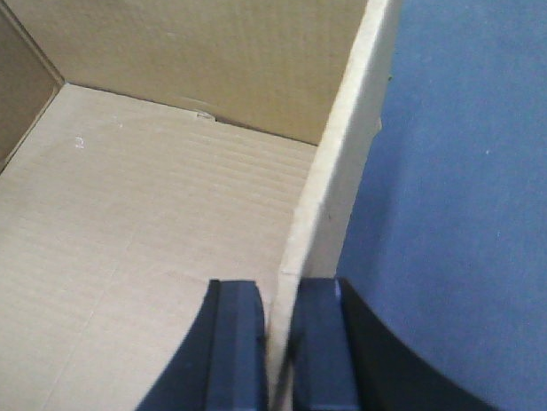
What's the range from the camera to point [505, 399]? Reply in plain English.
Roughly 41.9 cm.
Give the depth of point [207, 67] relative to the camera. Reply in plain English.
Around 30.3 cm.
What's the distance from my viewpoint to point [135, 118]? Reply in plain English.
Looks like 36.8 cm.
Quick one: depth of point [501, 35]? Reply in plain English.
55.4 cm or so.
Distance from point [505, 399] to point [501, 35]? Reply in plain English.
I get 42.7 cm.
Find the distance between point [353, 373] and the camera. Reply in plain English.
8.0 cm or so.
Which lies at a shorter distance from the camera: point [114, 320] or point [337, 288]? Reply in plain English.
Point [337, 288] sits closer.
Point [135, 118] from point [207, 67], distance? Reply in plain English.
roughly 9.9 cm
